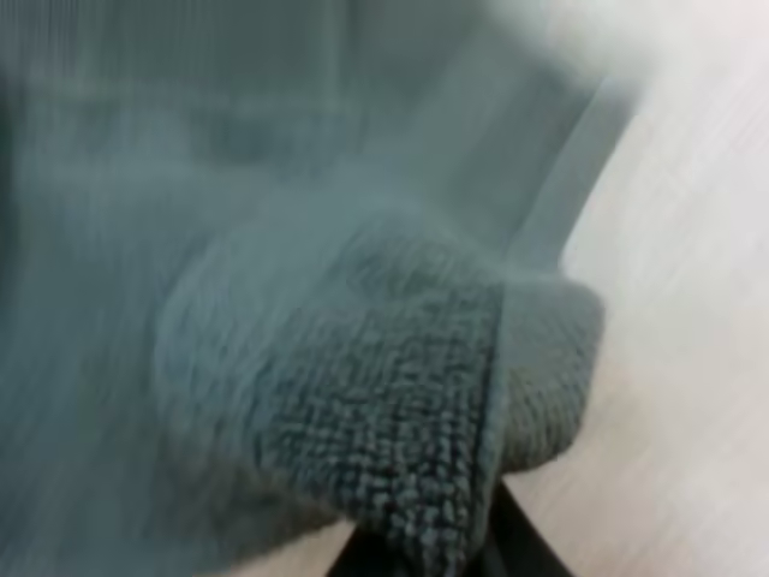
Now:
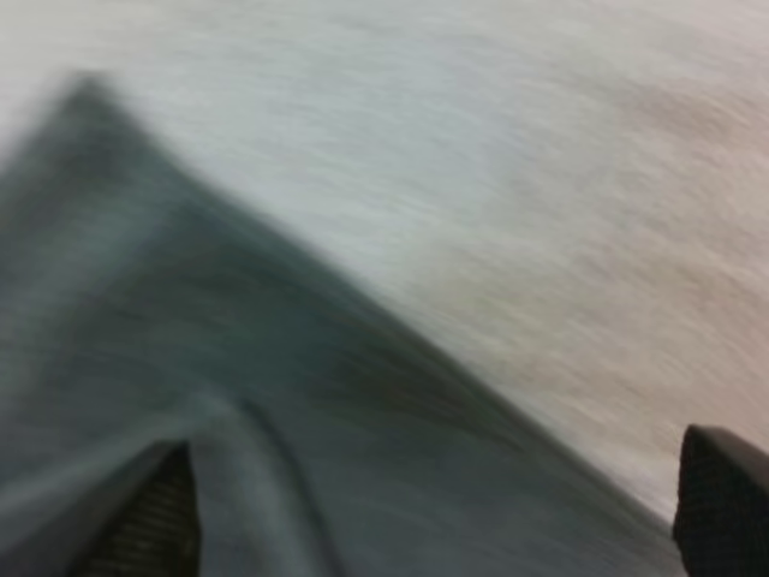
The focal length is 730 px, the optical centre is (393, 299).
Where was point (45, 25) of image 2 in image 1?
out of view
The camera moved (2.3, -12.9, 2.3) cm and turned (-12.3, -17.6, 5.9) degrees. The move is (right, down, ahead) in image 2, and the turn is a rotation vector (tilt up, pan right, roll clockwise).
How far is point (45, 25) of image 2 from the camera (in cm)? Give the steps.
In image 1: out of view, so can't triangulate
Depth ≈ 28.5 cm
